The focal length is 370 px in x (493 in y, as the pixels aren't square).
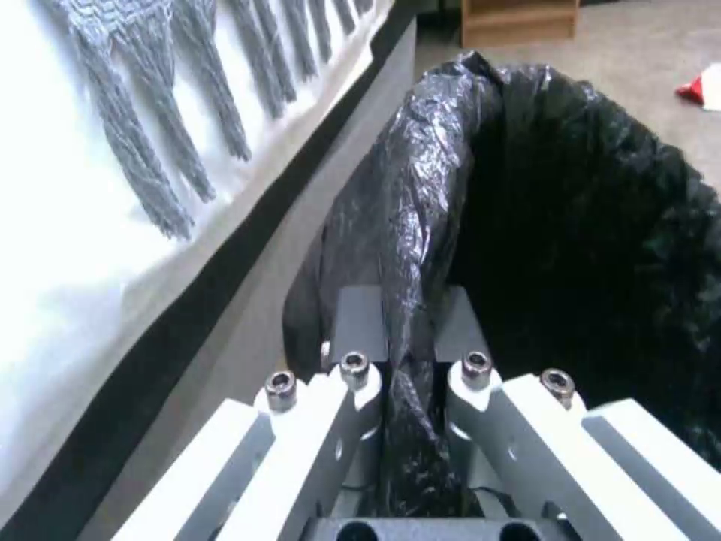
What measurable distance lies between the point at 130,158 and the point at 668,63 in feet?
4.593

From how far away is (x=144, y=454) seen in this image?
363 mm

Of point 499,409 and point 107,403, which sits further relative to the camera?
point 107,403

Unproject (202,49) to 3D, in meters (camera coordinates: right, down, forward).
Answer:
(-0.117, -0.125, 0.270)

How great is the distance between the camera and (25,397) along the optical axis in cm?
19.5

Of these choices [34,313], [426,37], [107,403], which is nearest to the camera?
[34,313]

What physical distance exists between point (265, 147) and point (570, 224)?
265mm

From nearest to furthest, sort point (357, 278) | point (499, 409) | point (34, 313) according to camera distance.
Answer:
point (499, 409), point (357, 278), point (34, 313)

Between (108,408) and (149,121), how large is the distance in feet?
0.591

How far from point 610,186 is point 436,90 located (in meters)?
0.097

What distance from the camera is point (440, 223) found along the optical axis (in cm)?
11.2

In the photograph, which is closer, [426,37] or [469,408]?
[469,408]

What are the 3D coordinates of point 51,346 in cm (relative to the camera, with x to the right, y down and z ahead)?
(-17.0, 2.9, 20.1)

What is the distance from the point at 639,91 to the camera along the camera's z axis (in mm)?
992

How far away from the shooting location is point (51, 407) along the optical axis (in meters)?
0.212

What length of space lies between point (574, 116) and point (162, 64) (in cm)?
24.7

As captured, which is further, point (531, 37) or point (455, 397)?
point (531, 37)

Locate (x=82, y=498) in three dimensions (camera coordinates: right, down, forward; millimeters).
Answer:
(-222, 133, 293)

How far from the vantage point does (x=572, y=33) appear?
1.332 m

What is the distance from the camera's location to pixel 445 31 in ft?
5.373

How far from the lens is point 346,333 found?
0.112 meters

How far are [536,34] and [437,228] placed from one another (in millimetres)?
1563

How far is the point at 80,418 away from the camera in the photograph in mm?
273
